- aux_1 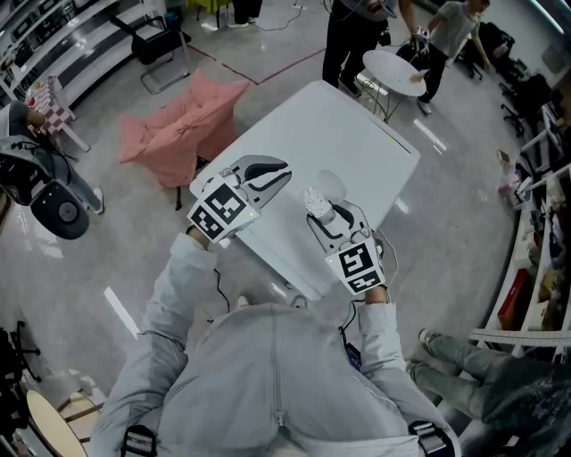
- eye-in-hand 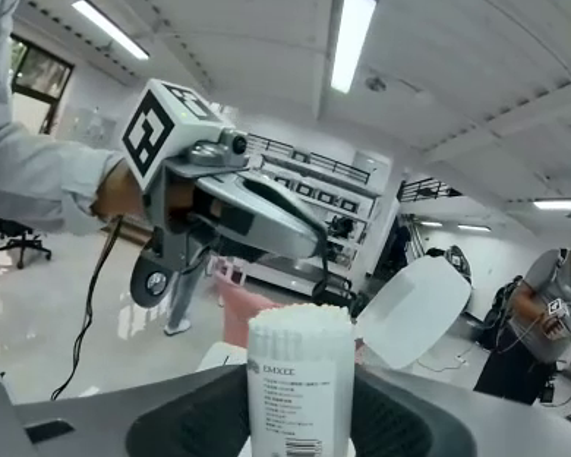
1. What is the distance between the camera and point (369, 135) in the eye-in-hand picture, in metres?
3.54 m
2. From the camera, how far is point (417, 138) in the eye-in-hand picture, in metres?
3.11 m
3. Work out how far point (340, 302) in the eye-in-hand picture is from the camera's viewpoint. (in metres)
2.21 m
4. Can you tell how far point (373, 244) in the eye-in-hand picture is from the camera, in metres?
3.52 m
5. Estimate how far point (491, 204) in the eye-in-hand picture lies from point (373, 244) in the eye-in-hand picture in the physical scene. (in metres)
2.58 m
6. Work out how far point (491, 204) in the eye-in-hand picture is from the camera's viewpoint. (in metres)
3.33 m
